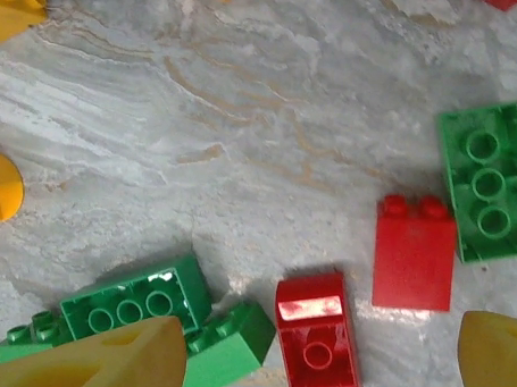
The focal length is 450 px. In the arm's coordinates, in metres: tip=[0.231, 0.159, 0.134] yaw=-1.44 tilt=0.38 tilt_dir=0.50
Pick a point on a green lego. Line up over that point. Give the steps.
Green lego: pixel (486, 182)
Where the gripper would land: (356, 220)
Offset right in the image ≈ 0.057 m
Offset up in the image ≈ 0.020 m
Image right, in the arm's axes = (cos(yaw), sin(yaw)) = (cos(-1.44), sin(-1.44)) = (0.130, -0.991)
Image up, in the arm's axes = (-sin(yaw), cos(yaw)) = (0.991, 0.130)
Move = offset right × image right + offset up × image up = 0.057 × (0.130, -0.991) + 0.020 × (0.991, 0.130) = (0.027, -0.054) m
New position = tip + move = (0.231, 0.159) + (0.027, -0.054) = (0.258, 0.105) m
Distance to move = √(0.027² + (-0.054)²) = 0.060 m
Lined up before the move (within 0.02 m)? 0.060 ≥ 0.02, so no
